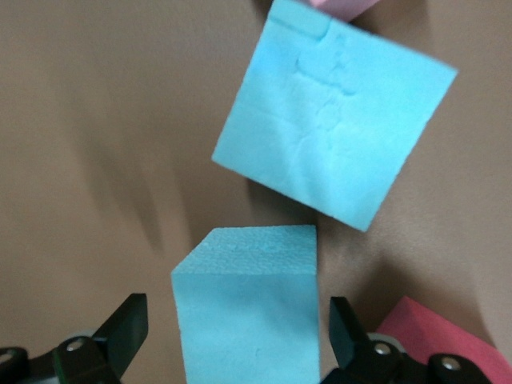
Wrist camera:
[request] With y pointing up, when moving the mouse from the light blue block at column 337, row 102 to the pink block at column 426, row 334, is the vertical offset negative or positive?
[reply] negative
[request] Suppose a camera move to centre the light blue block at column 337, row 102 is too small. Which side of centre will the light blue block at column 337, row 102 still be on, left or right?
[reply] right
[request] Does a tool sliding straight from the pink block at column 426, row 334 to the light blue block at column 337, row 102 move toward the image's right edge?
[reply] no
